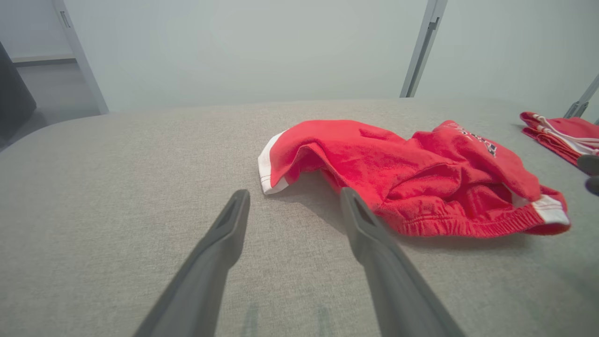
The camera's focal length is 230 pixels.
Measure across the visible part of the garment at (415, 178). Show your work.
Real size ≈ 25.9 cm
Edges: (261, 178), (537, 179)
Size in the image = √((537 − 261)² + (179 − 178)²) = 276 px
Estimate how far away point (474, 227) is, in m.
0.187
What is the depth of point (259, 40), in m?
0.625
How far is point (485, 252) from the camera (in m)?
0.199
